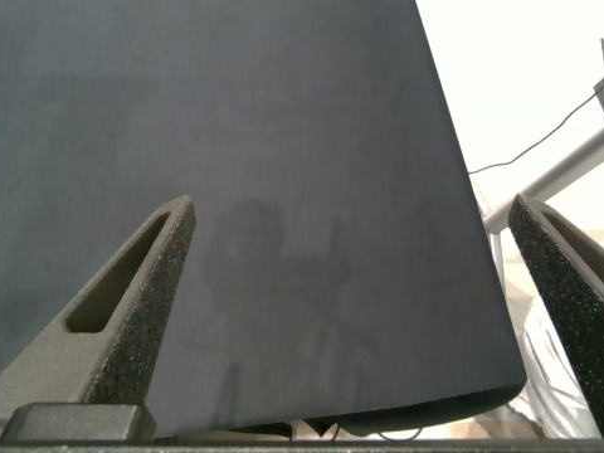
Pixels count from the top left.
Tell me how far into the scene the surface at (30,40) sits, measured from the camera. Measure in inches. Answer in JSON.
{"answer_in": 16.8}

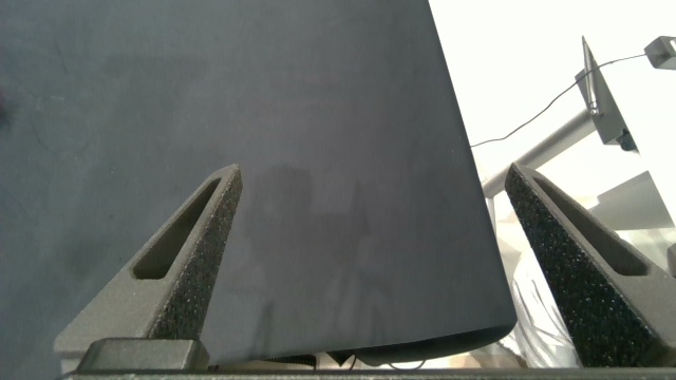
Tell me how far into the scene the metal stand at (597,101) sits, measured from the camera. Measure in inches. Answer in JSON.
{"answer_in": 22.0}

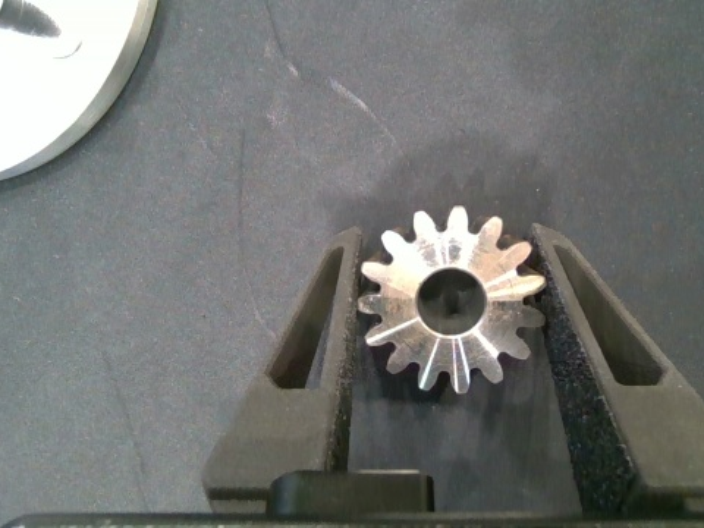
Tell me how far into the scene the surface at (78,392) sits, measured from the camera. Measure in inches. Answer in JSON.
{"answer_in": 6.1}

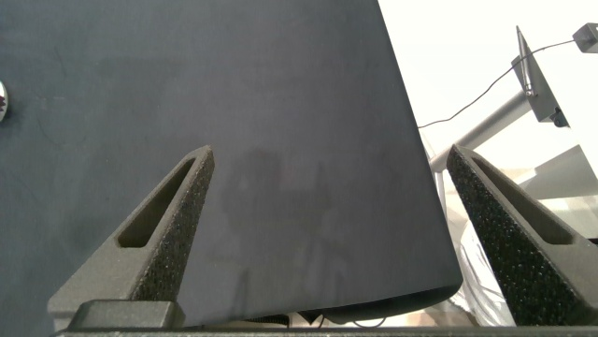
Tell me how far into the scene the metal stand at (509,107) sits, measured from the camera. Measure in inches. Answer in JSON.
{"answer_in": 24.5}

